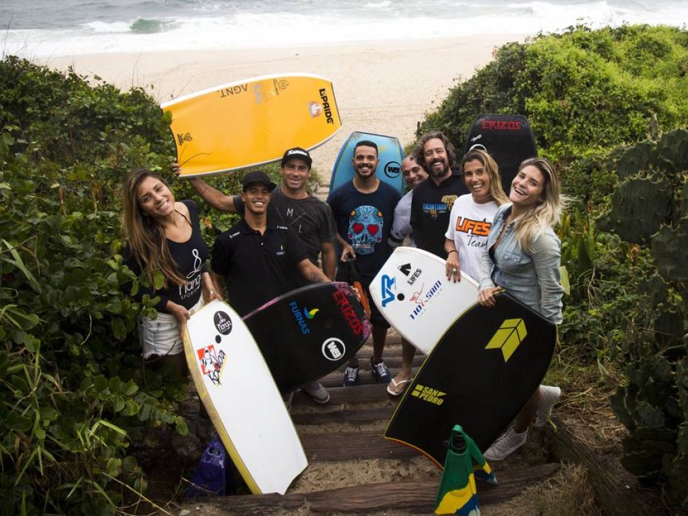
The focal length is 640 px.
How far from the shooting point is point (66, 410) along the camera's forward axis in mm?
2698

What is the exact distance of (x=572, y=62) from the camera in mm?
8234

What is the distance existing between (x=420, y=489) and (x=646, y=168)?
1873 millimetres

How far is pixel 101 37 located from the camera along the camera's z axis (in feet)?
82.0

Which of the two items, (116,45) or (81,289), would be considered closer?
(81,289)

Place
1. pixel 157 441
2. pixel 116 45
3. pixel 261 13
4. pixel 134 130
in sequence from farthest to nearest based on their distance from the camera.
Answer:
1. pixel 261 13
2. pixel 116 45
3. pixel 134 130
4. pixel 157 441

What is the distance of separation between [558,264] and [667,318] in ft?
1.87

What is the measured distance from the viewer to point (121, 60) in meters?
20.0

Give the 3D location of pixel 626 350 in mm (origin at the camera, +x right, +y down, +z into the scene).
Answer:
(1416, 465, 3194)

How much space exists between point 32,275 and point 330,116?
399 cm

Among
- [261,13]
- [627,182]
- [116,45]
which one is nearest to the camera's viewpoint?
[627,182]

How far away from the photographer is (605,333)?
14.8 feet

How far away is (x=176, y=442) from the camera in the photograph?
3.71 m

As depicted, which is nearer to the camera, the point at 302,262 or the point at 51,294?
the point at 51,294

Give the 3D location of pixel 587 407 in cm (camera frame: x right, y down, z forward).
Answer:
(146, 89, 383)

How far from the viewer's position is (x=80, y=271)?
9.18 feet

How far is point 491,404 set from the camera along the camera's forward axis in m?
3.50

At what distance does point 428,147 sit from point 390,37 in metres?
21.8

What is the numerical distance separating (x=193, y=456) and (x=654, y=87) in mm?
7292

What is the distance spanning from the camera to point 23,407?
2.51 meters

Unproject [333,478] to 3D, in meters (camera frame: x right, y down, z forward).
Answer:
(-0.06, 1.25, 3.65)

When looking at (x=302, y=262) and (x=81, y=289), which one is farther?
(x=302, y=262)

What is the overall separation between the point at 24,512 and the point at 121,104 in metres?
5.47
